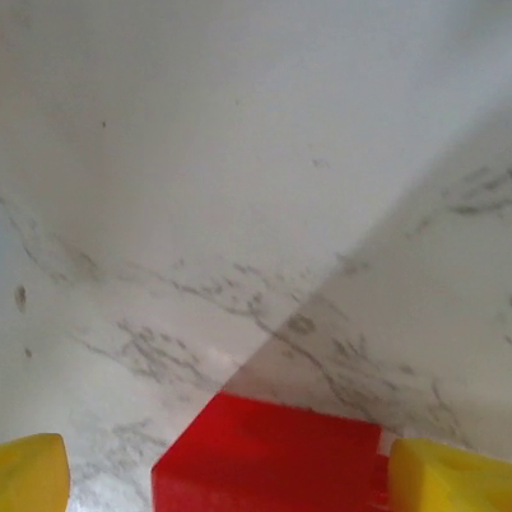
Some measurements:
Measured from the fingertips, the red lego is 8 millimeters away.
